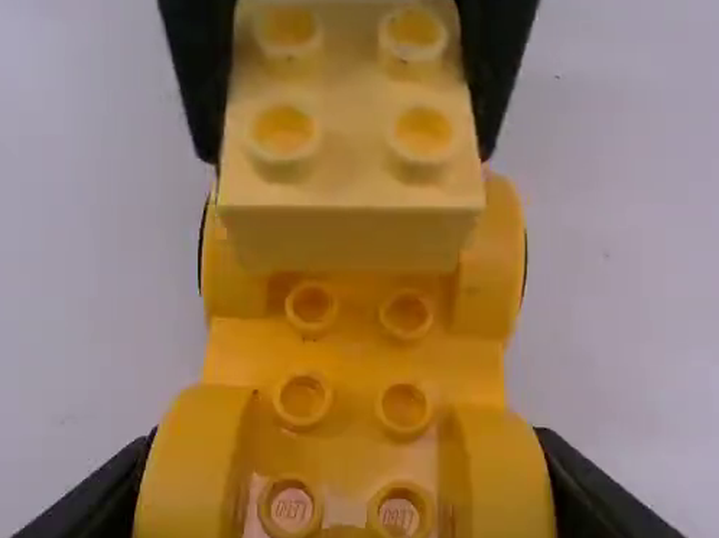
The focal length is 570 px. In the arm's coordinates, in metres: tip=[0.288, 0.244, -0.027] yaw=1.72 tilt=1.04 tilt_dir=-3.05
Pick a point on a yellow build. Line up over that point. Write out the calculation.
Yellow build: pixel (347, 456)
Spot straight below the gripper: (348, 465)
Offset right in the picture ≈ -0.001 m
Offset up in the picture ≈ -0.001 m
Picture right, in the arm's axes = (cos(yaw), sin(yaw)) = (cos(1.72), sin(1.72)) = (-0.149, 0.989)
Picture up, in the arm's axes = (-sin(yaw), cos(yaw)) = (-0.989, -0.149)
Move = offset right * picture right + offset up * picture up = -0.001 * (-0.149, 0.989) + (-0.001) * (-0.989, -0.149) = (0.001, -0.001) m
New position = tip + move = (0.288, 0.244) + (0.001, -0.001) = (0.289, 0.243) m
Distance to move = sqrt(0.001^2 + (-0.001)^2) = 0.001 m
Lined up before the move (within 0.02 m)? 0.001 < 0.02, so yes
